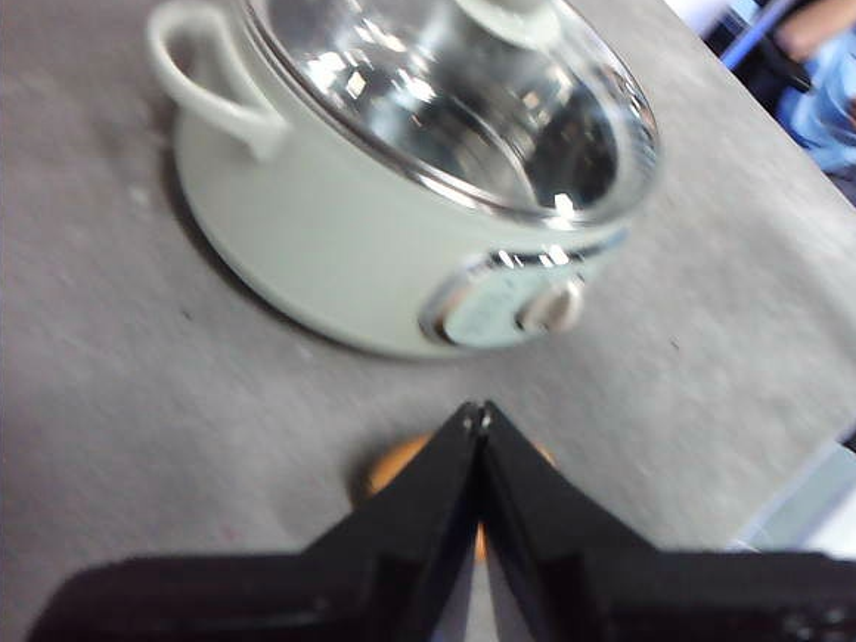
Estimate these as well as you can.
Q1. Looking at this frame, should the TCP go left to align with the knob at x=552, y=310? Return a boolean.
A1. false

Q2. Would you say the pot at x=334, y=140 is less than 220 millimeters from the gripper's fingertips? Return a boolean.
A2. true

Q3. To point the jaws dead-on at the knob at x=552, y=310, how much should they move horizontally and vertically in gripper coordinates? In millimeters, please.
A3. Right 38 millimeters and down 57 millimeters.

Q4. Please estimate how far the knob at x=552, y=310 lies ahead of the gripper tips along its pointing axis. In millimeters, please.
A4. Approx. 198 millimeters.

